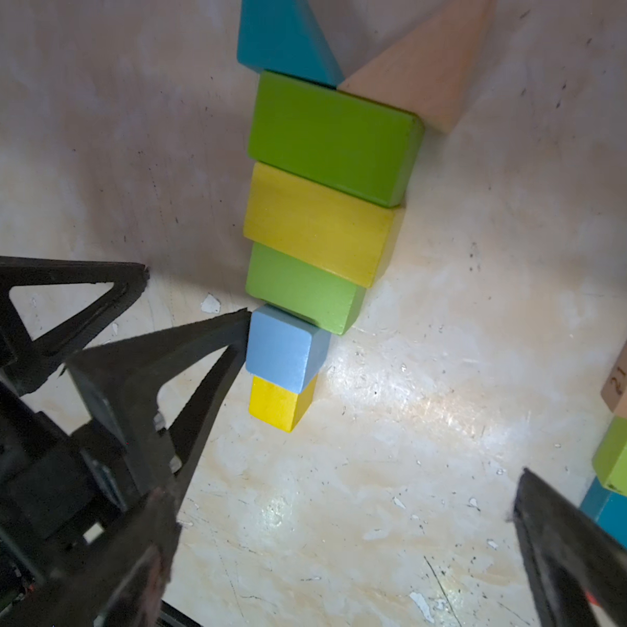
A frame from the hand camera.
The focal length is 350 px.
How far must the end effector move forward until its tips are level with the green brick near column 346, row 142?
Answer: 0.077 metres
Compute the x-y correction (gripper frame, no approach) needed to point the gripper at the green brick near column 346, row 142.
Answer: left 0.001 metres; up 0.079 metres
